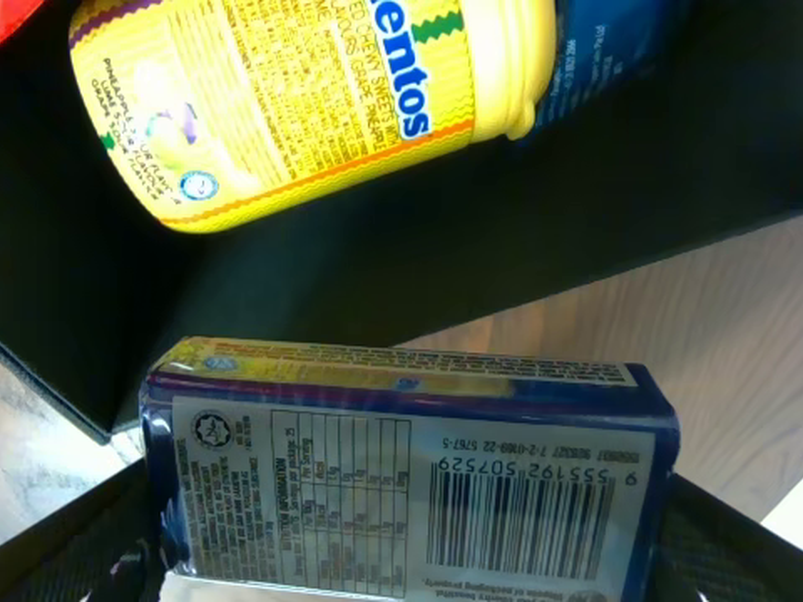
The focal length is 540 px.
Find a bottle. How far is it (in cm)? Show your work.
Position in the image: (263, 101)
Edge pixels: (91, 116), (534, 116)
Span in the image = 534 − 91 = 443 px
Physical span ≈ 8.8 cm
Distance = focal length × physical span ÷ span in the image = 540 × 8.8 ÷ 443 = 10.7 cm
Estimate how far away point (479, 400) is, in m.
0.073
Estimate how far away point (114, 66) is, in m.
0.094
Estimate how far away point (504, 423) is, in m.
0.071
